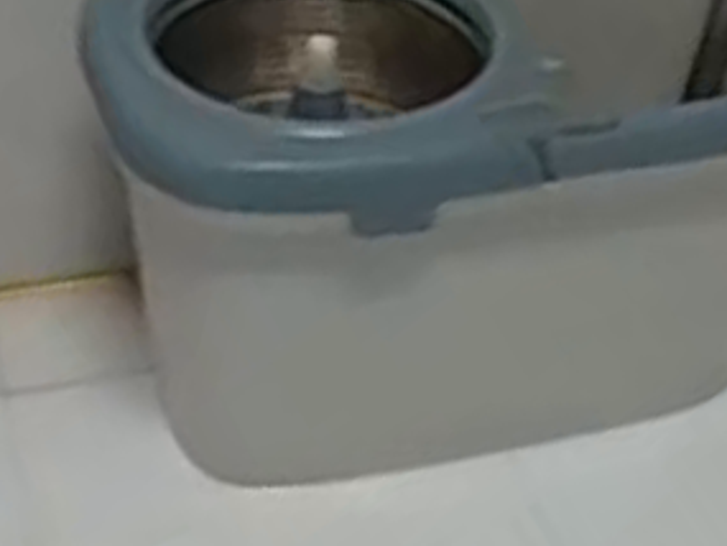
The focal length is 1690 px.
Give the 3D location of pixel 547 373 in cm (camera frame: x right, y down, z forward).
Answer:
(11.3, 6.2, 103.4)

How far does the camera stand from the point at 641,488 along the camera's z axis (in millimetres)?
1020

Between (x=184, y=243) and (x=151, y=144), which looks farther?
(x=184, y=243)

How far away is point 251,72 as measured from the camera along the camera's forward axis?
1.054 metres

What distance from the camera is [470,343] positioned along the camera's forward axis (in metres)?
1.017

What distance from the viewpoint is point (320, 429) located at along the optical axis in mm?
1031

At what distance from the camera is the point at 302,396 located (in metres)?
1.023

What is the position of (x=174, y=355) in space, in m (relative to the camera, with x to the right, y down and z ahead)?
(-0.113, 0.050, 1.023)

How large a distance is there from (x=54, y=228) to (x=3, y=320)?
6.75 inches

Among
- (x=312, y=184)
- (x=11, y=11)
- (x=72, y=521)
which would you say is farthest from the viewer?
(x=11, y=11)

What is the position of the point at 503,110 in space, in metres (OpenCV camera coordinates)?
(0.071, -0.082, 0.853)

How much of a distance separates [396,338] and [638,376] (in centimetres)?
16.1

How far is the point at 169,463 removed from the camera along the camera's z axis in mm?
1015

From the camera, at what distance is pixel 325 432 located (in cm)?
103.3

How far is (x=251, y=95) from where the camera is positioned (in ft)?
3.371

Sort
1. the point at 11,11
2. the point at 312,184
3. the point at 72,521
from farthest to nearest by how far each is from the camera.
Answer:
the point at 11,11 > the point at 72,521 > the point at 312,184

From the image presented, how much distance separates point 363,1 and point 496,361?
0.758ft

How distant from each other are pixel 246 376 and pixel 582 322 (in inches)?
8.08

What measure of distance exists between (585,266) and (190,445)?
10.36 inches

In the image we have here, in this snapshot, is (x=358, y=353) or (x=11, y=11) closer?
(x=358, y=353)

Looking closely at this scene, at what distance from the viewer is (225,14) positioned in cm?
107.5

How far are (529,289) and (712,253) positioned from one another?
4.75 inches

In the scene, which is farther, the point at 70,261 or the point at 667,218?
the point at 70,261
